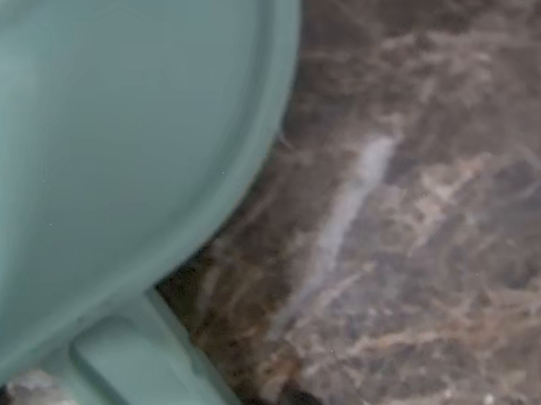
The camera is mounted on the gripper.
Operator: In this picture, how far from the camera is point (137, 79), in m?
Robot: It's about 0.070 m away.
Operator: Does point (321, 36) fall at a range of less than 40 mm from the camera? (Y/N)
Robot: N
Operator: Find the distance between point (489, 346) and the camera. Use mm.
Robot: 116 mm from the camera.
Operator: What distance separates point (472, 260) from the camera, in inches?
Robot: Around 4.2 in.
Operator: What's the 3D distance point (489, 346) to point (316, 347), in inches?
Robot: Somewhere around 1.4 in.
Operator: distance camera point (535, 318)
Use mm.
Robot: About 116 mm.
